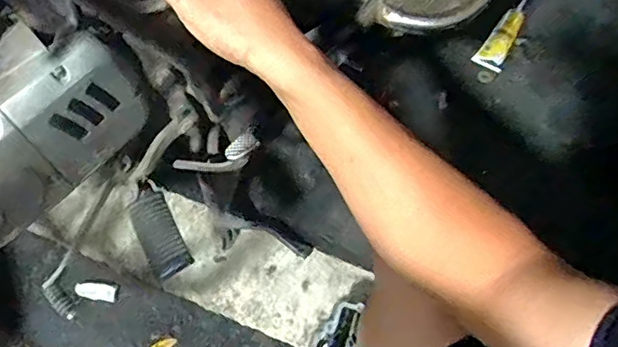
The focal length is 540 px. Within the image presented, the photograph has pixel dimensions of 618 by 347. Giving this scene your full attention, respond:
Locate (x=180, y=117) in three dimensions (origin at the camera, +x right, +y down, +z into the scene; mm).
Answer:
(-142, -62, 592)

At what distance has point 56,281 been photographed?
0.535m

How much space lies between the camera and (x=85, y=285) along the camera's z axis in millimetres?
823

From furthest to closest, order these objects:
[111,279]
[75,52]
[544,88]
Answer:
[544,88] → [111,279] → [75,52]

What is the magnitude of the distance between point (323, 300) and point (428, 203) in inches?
20.05

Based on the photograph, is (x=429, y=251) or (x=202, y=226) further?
(x=202, y=226)

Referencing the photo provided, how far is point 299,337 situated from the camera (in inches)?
32.69

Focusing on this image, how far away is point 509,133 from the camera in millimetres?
1079

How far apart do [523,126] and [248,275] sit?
0.600 metres

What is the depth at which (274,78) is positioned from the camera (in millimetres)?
359

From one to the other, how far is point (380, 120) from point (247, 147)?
24.8 centimetres

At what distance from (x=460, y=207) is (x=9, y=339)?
0.724m

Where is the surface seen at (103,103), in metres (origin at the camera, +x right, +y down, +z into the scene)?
(-0.191, -0.066, 0.495)

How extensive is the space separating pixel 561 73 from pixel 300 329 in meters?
0.705

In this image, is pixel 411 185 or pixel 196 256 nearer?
pixel 411 185

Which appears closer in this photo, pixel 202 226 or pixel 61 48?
pixel 61 48

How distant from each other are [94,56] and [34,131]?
82 mm

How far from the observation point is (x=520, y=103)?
1049mm

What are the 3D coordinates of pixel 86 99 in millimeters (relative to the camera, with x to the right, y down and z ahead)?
(-200, -67, 477)

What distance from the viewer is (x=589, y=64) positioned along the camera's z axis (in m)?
1.084

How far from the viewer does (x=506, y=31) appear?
1.111 metres

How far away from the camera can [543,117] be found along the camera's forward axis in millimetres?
1043

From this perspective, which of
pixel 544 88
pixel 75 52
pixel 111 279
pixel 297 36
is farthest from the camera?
pixel 544 88
